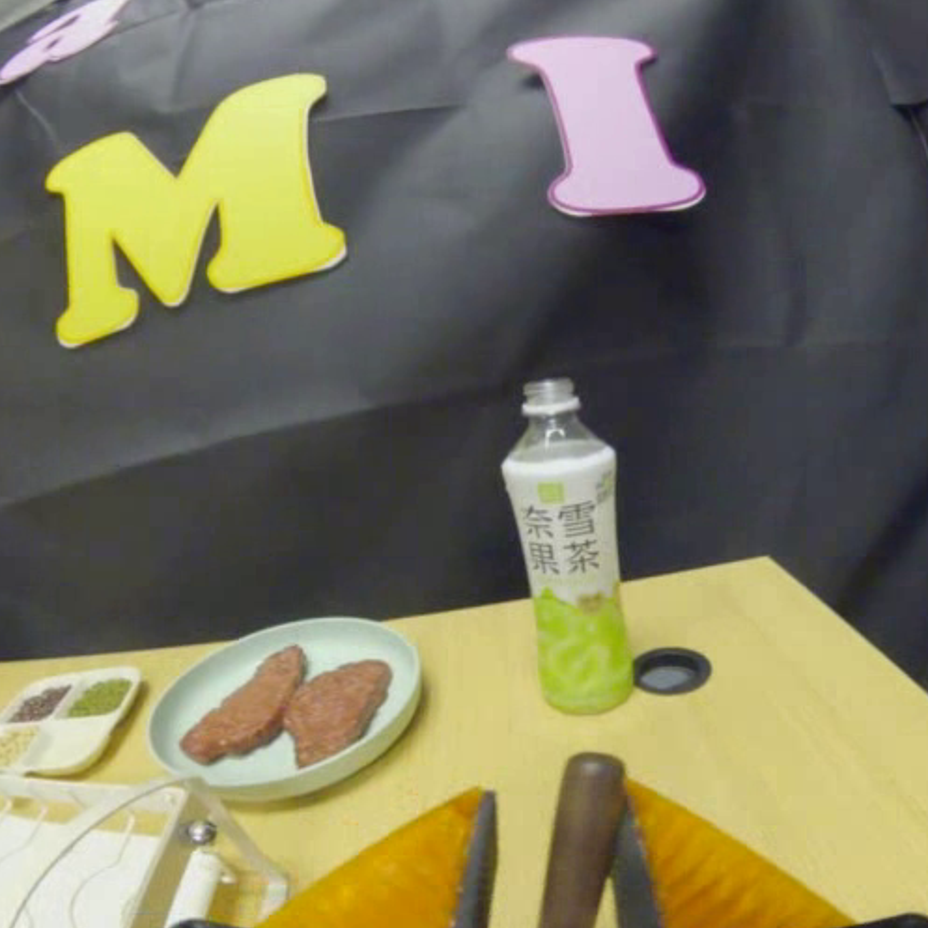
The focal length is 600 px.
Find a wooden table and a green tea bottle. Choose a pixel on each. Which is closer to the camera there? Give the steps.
Wooden table: at (893, 822), depth ≈ 23.3 cm
Green tea bottle: at (566, 561), depth ≈ 32.0 cm
Depths: 23.3 < 32.0
Closer to the camera: wooden table
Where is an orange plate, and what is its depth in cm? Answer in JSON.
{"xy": [734, 897], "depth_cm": 8.5}
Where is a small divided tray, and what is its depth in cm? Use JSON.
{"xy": [56, 719], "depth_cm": 35.0}
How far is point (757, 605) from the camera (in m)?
0.471
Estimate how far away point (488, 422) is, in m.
0.594
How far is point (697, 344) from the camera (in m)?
0.592
